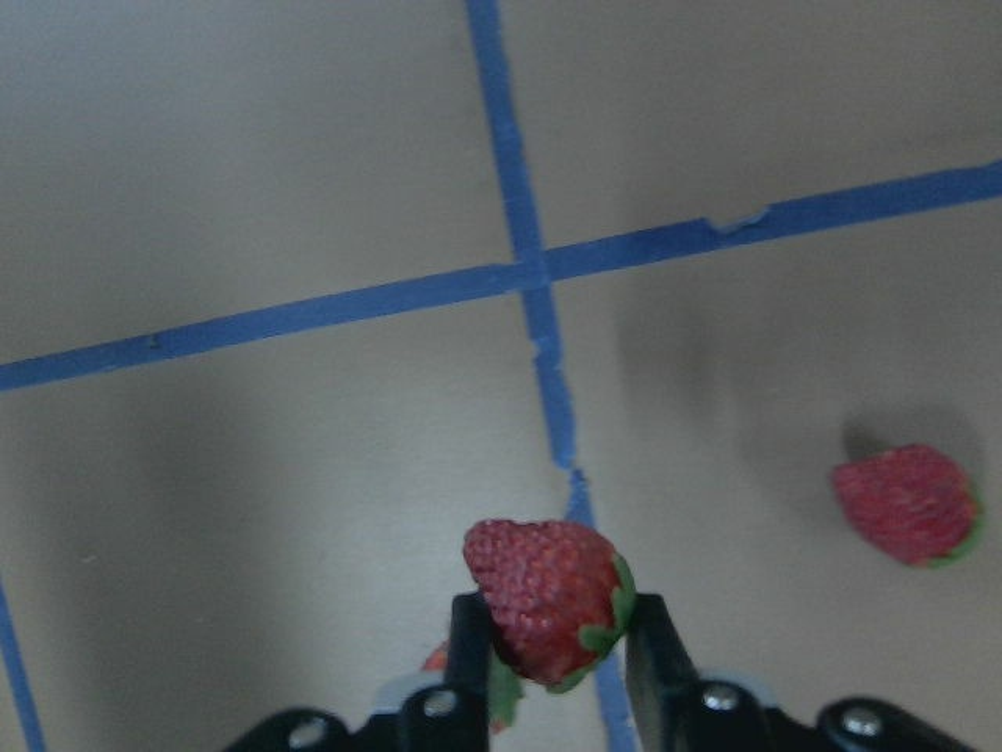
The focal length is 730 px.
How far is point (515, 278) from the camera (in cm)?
22.6
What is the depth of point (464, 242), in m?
0.228
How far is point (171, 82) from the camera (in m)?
0.244
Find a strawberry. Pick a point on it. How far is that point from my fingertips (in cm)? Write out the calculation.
Where the fingertips would meet: at (558, 640), depth ≈ 16.0 cm
Strawberry: at (905, 497), depth ≈ 18.4 cm
Forward = object depth − fingertip depth = 18.4 − 16.0 = 2.4 cm
Right of the fingertips ≈ 8.9 cm
Down from the fingertips ≈ -2.8 cm
Total distance = √(forward² + right² + down²) = √(2.4² + 8.9² + (-2.8)²) = 9.6 cm
